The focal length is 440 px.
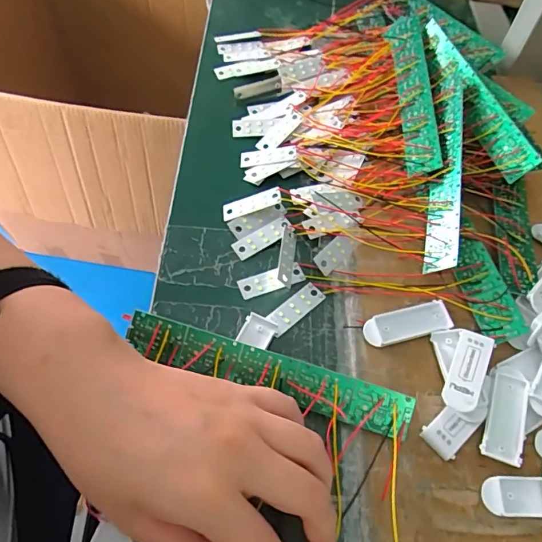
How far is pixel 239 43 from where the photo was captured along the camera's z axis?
45.5cm

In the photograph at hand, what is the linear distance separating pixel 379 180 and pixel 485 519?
0.775ft

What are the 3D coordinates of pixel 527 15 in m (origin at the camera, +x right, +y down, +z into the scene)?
(0.230, -0.228, 0.390)

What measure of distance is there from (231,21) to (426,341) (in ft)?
1.351

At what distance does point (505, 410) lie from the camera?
0.824 ft

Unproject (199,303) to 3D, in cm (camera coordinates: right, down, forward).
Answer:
(-4.8, 2.2, 30.1)

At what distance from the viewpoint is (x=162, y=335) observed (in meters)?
0.272

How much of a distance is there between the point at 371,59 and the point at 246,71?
4.71 inches

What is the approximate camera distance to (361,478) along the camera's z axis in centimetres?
24.4

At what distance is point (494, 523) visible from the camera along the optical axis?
0.231 meters

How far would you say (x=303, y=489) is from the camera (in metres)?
0.196

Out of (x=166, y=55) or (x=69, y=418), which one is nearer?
(x=69, y=418)

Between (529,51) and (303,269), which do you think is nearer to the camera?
(303,269)

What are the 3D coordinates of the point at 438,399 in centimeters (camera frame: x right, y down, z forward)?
(10.3, 7.9, 26.6)

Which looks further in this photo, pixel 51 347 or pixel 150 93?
pixel 150 93

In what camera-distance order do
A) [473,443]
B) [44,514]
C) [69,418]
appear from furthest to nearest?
[44,514] → [473,443] → [69,418]

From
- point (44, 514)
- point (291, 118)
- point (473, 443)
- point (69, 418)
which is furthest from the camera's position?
point (291, 118)

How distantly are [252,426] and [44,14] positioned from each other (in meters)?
1.287

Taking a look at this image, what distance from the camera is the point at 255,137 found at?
0.387 meters

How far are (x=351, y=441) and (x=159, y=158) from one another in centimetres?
66.4

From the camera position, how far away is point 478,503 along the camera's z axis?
0.774 feet

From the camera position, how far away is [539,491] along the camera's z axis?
0.232m

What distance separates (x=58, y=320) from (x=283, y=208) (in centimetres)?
18.2
